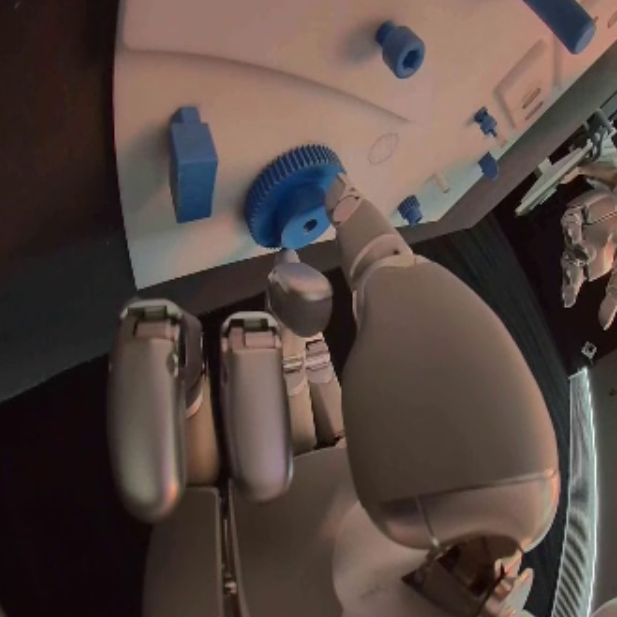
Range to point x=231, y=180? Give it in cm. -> 11.2 cm
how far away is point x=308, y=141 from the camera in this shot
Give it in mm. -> 114 mm
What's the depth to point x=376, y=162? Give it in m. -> 0.156 m
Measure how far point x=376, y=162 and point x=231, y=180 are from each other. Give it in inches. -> 3.9 in
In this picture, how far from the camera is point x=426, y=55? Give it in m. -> 0.083 m
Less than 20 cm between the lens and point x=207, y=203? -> yes
